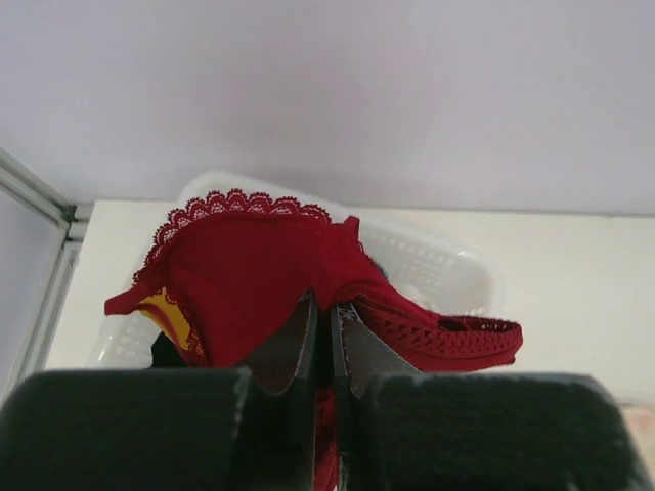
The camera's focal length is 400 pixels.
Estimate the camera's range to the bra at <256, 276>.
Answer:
The bra at <256, 276> sits about 14.7 centimetres away.
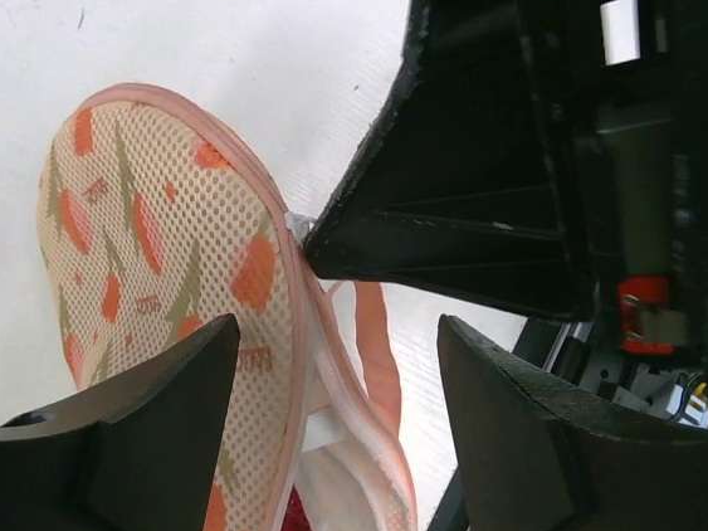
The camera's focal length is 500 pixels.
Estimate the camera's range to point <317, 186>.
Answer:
Point <317, 186> sits about 31.6 centimetres away.
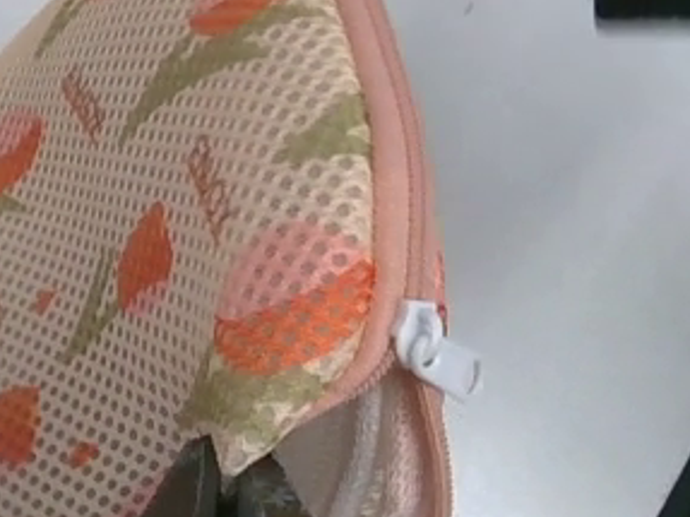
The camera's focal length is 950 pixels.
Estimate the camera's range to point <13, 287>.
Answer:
Point <13, 287> sits about 17.8 centimetres away.
